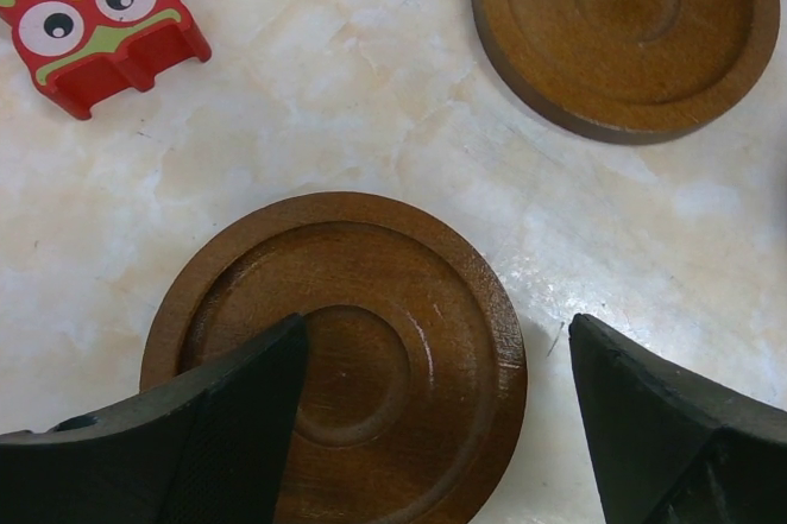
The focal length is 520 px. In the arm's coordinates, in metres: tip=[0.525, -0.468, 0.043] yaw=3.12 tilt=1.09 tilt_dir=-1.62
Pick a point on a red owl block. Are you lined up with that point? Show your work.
Red owl block: pixel (105, 29)
Spot straight below the gripper: (437, 327)
Error right in the image ≈ -0.100 m
Error up in the image ≈ 0.085 m
Image right, in the arm's axes = (cos(yaw), sin(yaw)) = (cos(3.12), sin(3.12)) = (-1.000, 0.022)
Image up, in the arm's axes = (-sin(yaw), cos(yaw)) = (-0.022, -1.000)
Move = error right * image right + error up * image up = -0.100 * (-1.000, 0.022) + 0.085 * (-0.022, -1.000) = (0.098, -0.087) m
New position = tip + move = (0.525, -0.468) + (0.098, -0.087) = (0.623, -0.555) m
Length of the move = sqrt(0.098^2 + (-0.087)^2) = 0.131 m
Lined up (within 0.02 m)? 0.131 >= 0.02, so no
